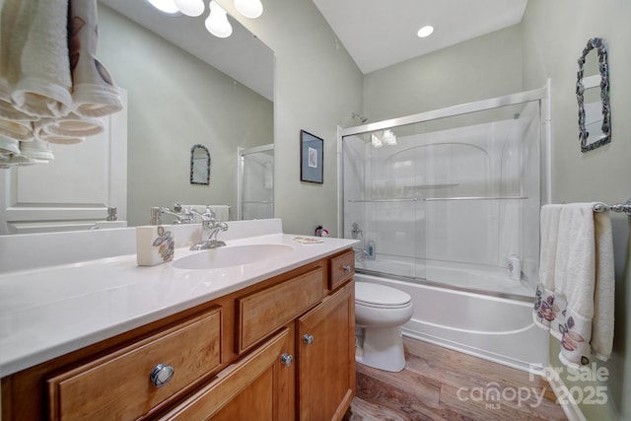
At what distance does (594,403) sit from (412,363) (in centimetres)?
76

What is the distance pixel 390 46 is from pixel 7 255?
9.36 feet

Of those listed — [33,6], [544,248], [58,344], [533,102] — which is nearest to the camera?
[58,344]

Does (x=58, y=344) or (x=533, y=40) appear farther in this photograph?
(x=533, y=40)

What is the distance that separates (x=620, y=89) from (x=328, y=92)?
164cm

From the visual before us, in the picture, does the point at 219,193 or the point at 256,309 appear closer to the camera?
the point at 256,309

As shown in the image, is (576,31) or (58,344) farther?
(576,31)

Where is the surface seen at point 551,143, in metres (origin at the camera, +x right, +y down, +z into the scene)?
(1.47, -0.42, 1.40)

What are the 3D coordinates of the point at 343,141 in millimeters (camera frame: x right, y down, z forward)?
(275, -676, 2203)

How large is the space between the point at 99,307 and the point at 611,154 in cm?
152

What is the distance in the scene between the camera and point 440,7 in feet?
5.91

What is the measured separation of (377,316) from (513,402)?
0.76 meters

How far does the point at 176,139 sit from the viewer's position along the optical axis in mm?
957

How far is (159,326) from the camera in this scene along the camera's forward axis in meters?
0.39

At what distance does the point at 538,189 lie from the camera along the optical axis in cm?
153

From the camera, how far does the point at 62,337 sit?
282 mm

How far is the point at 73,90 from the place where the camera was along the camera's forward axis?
0.41 m

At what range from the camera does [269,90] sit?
53.7 inches

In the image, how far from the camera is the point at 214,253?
2.91ft

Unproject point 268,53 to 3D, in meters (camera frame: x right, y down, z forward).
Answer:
(-0.28, -0.94, 1.35)

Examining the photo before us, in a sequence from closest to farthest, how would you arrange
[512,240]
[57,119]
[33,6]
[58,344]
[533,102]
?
1. [58,344]
2. [33,6]
3. [57,119]
4. [533,102]
5. [512,240]

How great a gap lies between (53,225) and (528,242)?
267cm

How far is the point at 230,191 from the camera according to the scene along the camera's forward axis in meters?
1.17
